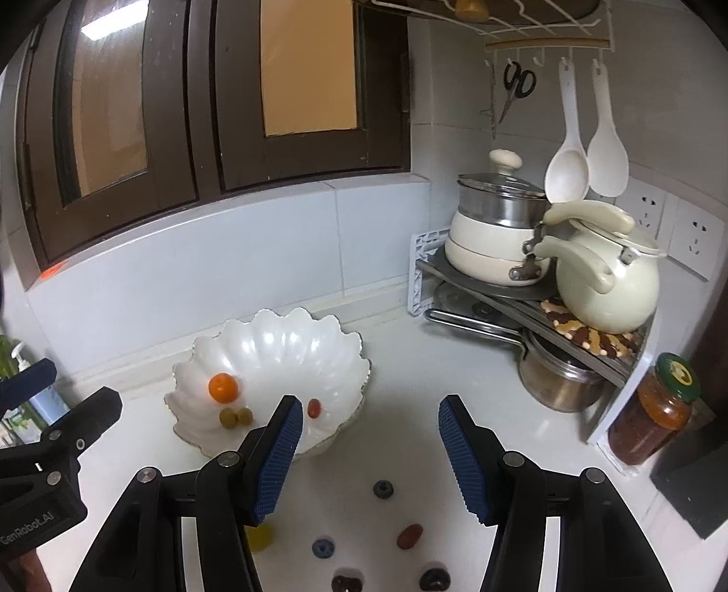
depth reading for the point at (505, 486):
6.1 cm.
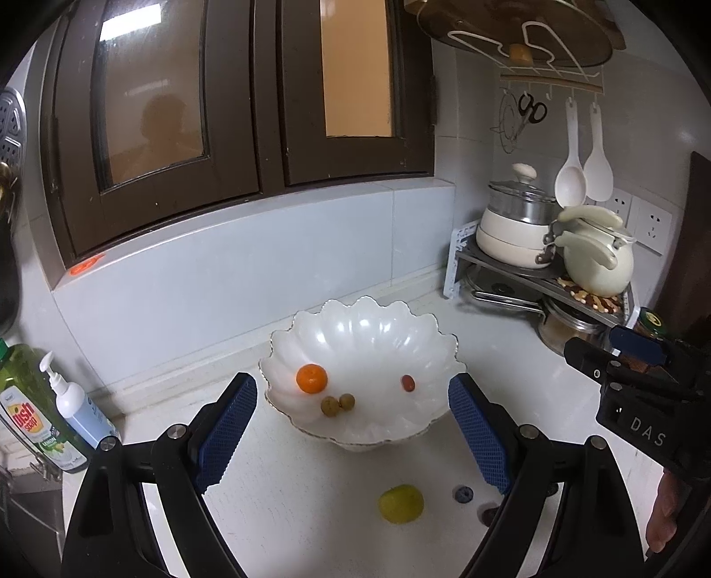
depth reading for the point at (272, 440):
32.8 cm.
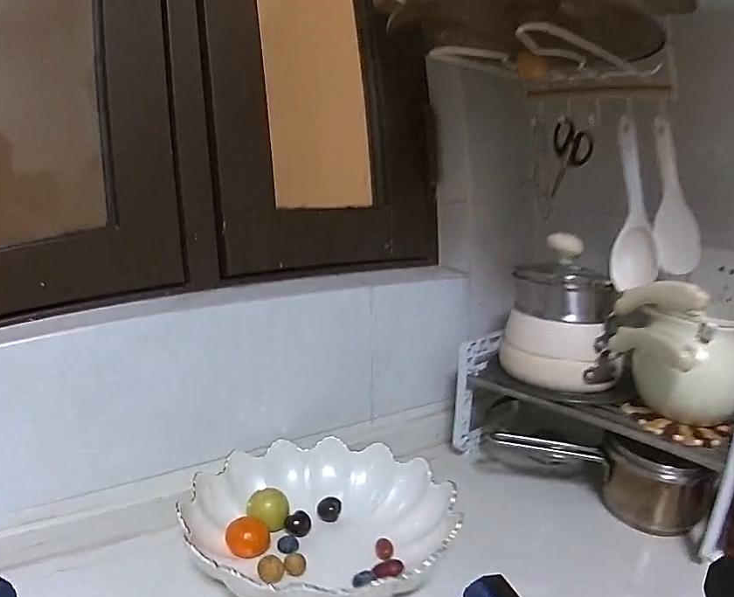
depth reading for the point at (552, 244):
68.3 cm.
